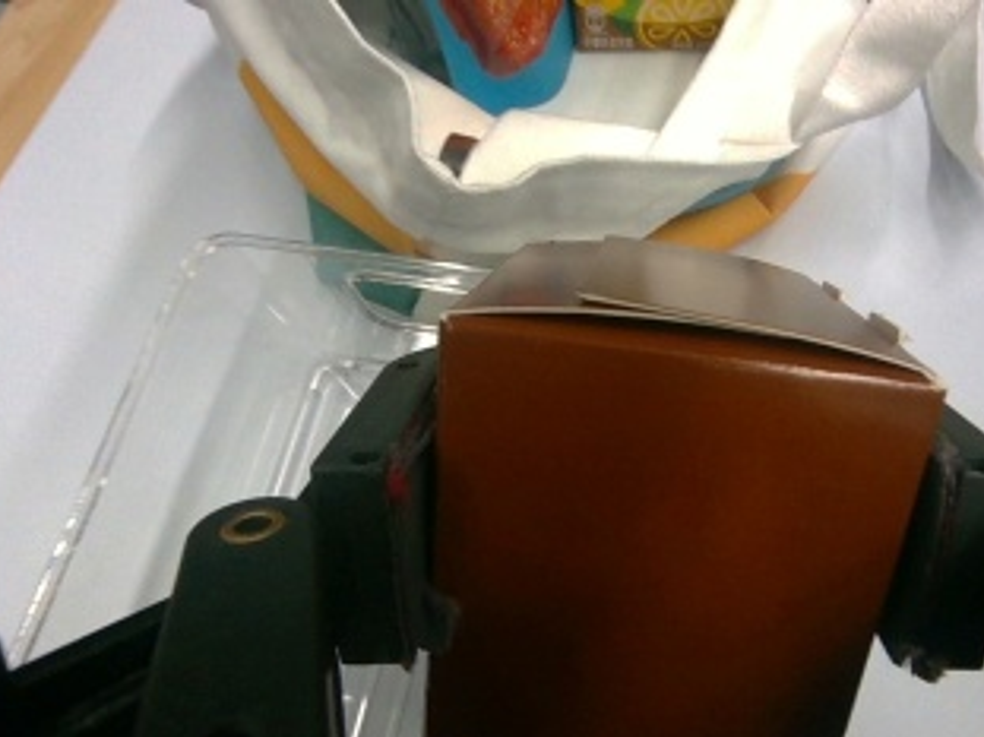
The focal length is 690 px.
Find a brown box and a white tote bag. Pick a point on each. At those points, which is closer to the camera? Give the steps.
Brown box: at (691, 419), depth ≈ 7.4 cm
White tote bag: at (666, 128), depth ≈ 21.3 cm
Compare the depths: 7.4 < 21.3
Closer to the camera: brown box
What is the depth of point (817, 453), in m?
0.074
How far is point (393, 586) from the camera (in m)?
0.075
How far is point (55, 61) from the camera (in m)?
0.346
